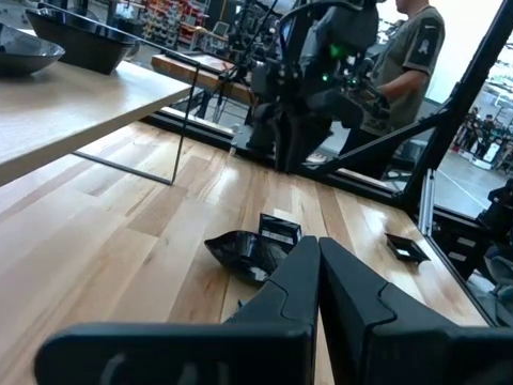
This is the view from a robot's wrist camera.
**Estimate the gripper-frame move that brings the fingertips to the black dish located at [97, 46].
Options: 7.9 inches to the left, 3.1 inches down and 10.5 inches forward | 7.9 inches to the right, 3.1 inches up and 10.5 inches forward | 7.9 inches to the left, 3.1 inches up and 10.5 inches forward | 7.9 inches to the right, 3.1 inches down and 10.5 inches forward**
7.9 inches to the left, 3.1 inches up and 10.5 inches forward

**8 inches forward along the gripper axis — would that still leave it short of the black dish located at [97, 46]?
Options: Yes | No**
Yes

